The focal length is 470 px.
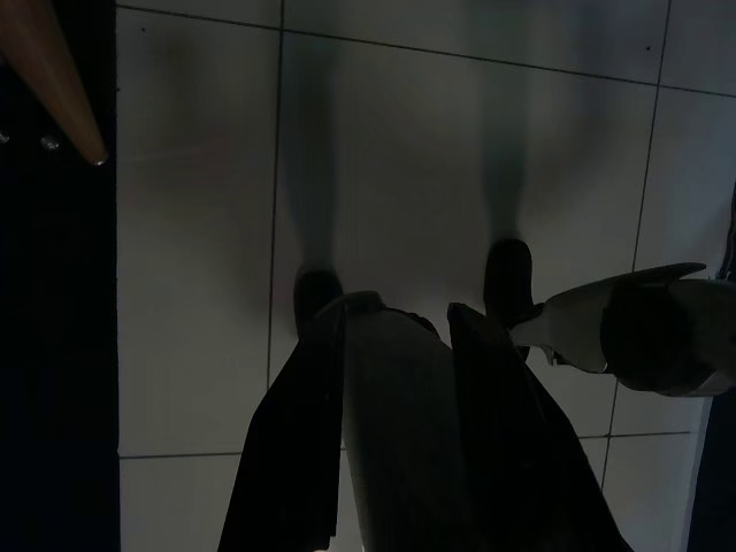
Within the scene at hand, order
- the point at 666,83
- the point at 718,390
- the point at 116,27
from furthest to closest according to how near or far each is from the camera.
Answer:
the point at 666,83
the point at 116,27
the point at 718,390

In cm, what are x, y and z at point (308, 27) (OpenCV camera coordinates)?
(-7.8, -29.9, 56.5)

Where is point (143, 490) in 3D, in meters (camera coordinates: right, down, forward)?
(-0.300, 0.282, 0.606)

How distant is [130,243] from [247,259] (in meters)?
0.137

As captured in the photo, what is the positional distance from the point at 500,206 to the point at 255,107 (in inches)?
13.64

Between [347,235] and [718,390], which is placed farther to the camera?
[347,235]

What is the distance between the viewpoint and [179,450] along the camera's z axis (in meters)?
0.606

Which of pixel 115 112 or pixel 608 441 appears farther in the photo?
pixel 608 441

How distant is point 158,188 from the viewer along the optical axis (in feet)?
1.811

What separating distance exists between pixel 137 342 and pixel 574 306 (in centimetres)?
50.4

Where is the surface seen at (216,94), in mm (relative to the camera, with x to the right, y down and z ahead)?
(-185, -212, 553)

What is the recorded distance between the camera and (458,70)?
61.1 centimetres

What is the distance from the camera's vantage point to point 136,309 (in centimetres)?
56.9

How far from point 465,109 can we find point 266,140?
262 mm

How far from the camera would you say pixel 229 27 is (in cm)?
54.5

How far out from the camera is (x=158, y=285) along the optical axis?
0.570m

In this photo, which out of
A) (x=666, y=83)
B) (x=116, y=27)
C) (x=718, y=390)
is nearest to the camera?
(x=718, y=390)

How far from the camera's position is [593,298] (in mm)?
432

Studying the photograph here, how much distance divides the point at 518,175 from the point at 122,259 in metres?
0.522

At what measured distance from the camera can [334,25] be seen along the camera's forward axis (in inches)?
22.49

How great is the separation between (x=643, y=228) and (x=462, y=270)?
0.303 meters

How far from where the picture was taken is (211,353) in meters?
0.595
